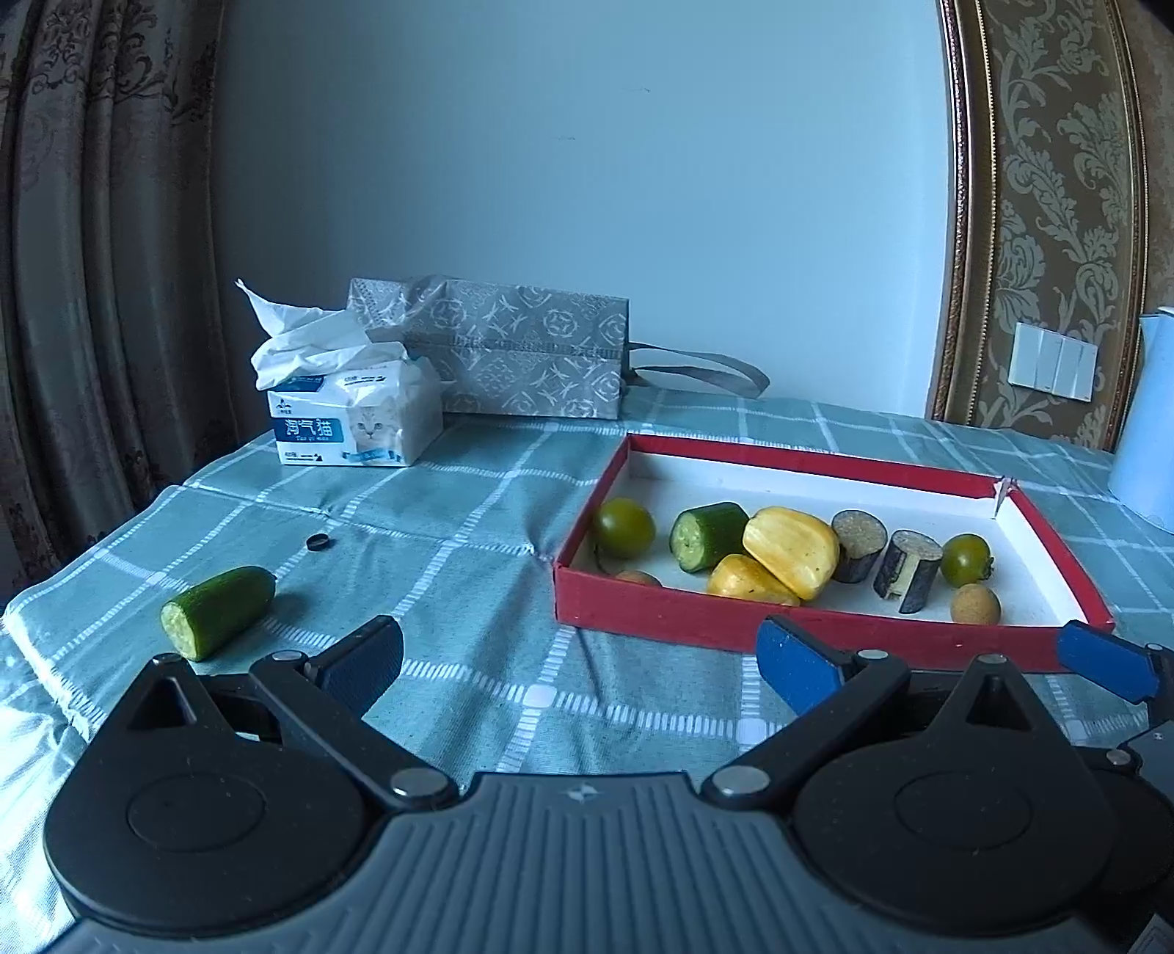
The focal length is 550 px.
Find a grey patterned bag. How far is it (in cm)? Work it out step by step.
Pixel: (515, 349)
Opposite edges: (549, 415), (564, 292)
Size in pixels = sqrt((564 - 549)^2 + (415 - 292)^2) = 124 px
Actual size ≈ 11.7 cm
Depth = focal length * actual size / size in pixels = 550 * 11.7 / 124 = 51.9 cm
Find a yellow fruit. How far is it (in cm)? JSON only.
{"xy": [789, 541], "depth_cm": 25.6}
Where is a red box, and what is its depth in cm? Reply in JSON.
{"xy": [1045, 591], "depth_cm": 26.1}
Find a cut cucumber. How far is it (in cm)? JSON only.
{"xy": [226, 604], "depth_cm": 23.5}
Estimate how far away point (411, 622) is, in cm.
26.8
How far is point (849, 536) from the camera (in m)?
0.28
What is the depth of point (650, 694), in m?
0.23
